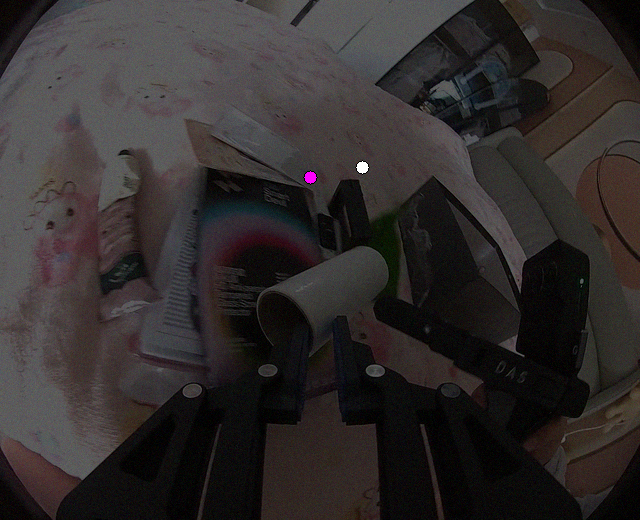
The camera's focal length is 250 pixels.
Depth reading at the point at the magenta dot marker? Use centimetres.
28.6
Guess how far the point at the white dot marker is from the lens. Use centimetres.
42.3
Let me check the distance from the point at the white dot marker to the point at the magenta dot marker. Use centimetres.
17.8
